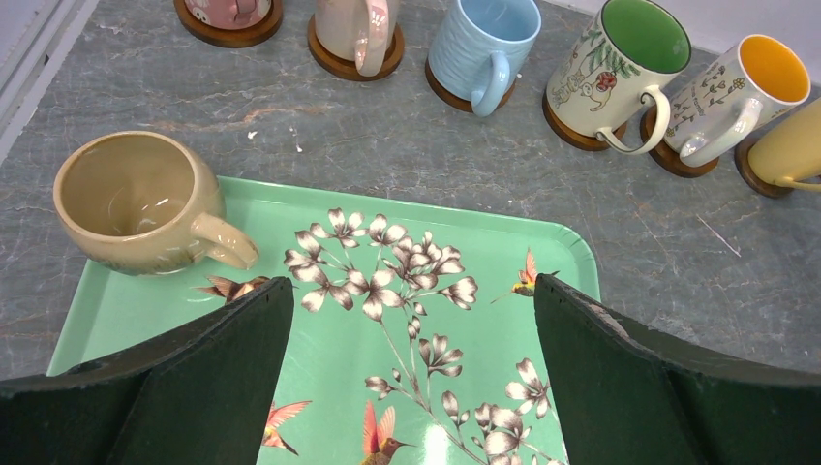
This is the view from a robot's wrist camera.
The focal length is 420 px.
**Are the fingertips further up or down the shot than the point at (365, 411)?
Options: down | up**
up

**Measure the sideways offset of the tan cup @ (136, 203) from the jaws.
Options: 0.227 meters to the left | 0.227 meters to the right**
0.227 meters to the left

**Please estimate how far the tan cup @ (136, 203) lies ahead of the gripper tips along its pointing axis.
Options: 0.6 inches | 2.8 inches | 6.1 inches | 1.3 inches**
6.1 inches

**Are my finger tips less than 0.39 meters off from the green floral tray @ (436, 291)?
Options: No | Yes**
Yes

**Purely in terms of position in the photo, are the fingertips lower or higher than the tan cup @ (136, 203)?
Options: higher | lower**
lower

